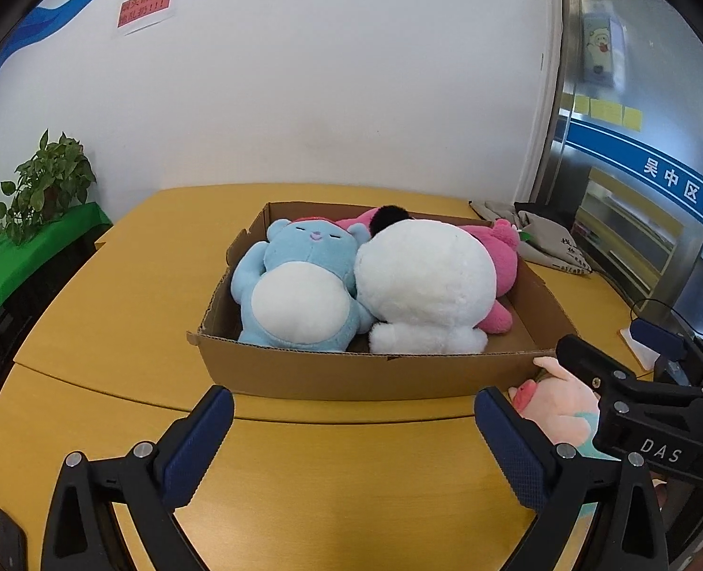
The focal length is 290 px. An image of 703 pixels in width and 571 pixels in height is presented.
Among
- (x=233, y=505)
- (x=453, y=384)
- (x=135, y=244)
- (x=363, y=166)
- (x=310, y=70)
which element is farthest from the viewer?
(x=363, y=166)

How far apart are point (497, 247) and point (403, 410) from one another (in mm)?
274

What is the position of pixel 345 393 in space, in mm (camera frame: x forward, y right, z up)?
(284, -6, -111)

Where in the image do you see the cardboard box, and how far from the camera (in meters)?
[382,377], 0.268 meters

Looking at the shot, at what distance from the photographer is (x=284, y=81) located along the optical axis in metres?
0.709

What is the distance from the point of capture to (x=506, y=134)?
0.827 metres

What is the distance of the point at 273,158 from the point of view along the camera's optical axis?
855 mm

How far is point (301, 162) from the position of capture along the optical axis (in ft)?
2.864

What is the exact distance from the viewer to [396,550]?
0.170 meters

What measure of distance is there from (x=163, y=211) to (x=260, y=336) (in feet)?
2.175

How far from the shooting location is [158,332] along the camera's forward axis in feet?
1.125

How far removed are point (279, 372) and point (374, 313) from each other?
0.399 feet

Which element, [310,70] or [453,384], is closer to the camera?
[453,384]

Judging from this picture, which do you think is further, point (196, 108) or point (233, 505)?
point (196, 108)

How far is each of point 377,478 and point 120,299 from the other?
0.478 meters

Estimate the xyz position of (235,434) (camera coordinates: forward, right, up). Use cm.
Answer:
(25.1, -11.9, -15.0)

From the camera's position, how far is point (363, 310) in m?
0.326

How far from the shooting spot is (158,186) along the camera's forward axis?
848mm
